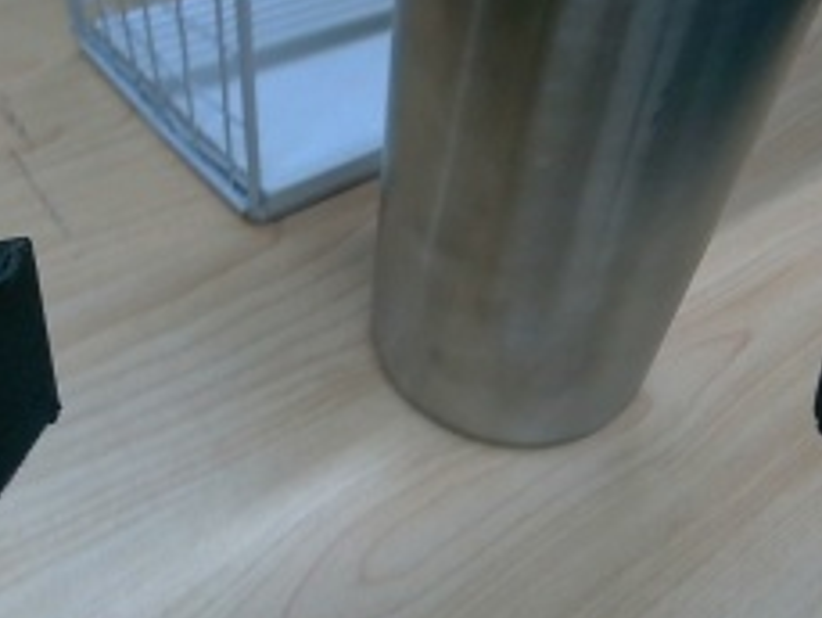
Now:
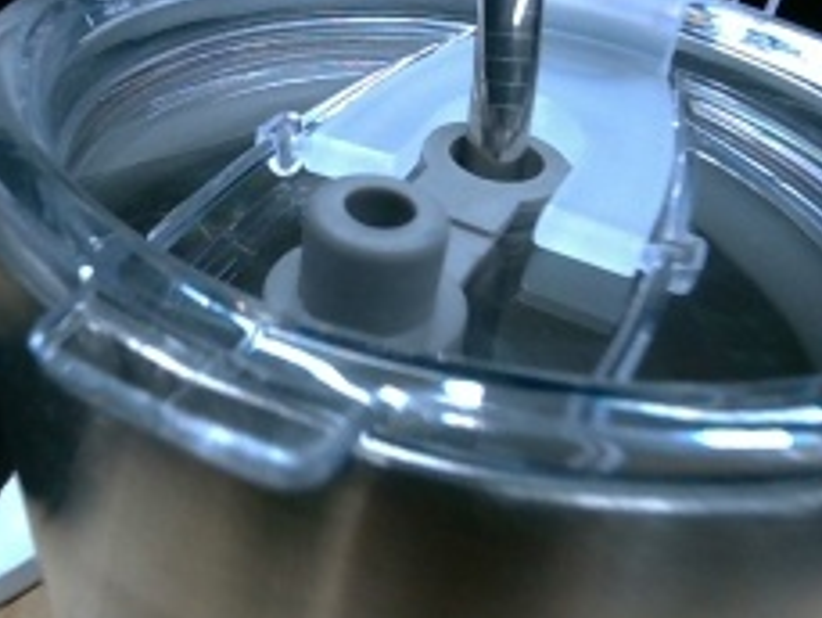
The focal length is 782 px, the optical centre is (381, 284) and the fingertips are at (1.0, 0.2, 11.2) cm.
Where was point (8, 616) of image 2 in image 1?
[278, 227]
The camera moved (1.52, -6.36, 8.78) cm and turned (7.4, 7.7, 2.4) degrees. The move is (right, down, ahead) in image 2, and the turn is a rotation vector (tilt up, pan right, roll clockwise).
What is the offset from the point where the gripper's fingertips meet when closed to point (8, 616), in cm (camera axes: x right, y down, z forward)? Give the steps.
In image 1: (278, 227)
Lens distortion: small
Without the rotation = (278, 227) rotated by (-7.4, -7.7, -2.4) degrees = (168, 335)
Parallax in y = 335 − 616 = -281 px
Pixels from centre = 335 − 284 = 51 px
Depth = (focal length × move down − pixels from centre × move ahead) ÷ parallax = (782 × (-6.36) − 51 × 8.78) ÷ (-281) = (-4973.52 − 447.78) ÷ (-281) = -5421.3 ÷ (-281) = 19.3 cm
Right of the camera = (x − centre x) × depth ÷ focal length = (8 − 381) × 19.3 ÷ 782 = -9.2 cm
Down from the camera = (y − centre y) × depth ÷ focal length = (616 − 284) × 19.3 ÷ 782 = 8.2 cm
Offset = (right, down, depth) − fingertips = (-9.2, 8.2, 19.3) − (1.0, 0.2, 11.2) = (-10.2, 8.0, 8.1) cm
Between the fingers? no
